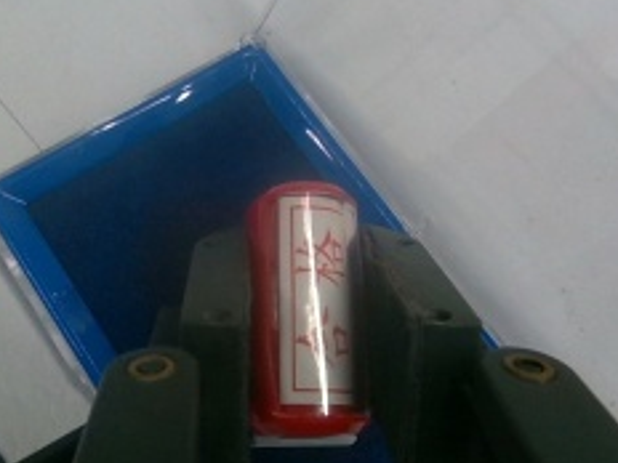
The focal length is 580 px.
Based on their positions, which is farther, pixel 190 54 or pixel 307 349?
pixel 190 54

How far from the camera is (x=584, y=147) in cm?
18.6

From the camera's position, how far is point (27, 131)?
15.3 cm

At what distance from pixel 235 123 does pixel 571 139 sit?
0.346ft

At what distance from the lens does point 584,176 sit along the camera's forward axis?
0.599 feet

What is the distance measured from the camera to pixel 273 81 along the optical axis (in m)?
0.153

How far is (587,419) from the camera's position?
6.5cm

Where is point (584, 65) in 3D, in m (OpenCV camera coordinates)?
(0.088, -0.054, 0.197)

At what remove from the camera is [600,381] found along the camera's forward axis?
16.2 centimetres

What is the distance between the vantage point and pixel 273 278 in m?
0.099

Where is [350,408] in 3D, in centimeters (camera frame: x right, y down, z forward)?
(0.6, 2.9, 9.4)

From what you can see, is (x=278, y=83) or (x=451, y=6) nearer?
(x=278, y=83)

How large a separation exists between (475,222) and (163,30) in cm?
10.8

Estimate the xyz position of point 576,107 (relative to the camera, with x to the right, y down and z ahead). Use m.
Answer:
(0.083, -0.039, 0.191)

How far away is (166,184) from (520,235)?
0.332 feet

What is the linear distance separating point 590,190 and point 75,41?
15.9 cm

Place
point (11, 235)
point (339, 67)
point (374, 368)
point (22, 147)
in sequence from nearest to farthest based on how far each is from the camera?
1. point (374, 368)
2. point (11, 235)
3. point (22, 147)
4. point (339, 67)

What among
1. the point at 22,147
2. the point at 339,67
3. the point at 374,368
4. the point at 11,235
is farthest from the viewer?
the point at 339,67

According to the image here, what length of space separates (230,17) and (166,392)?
141 millimetres

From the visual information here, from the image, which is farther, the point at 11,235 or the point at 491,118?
the point at 491,118

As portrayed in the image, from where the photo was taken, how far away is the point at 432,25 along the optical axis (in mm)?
191

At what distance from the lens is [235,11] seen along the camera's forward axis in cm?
17.8

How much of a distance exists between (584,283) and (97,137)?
13.9 centimetres
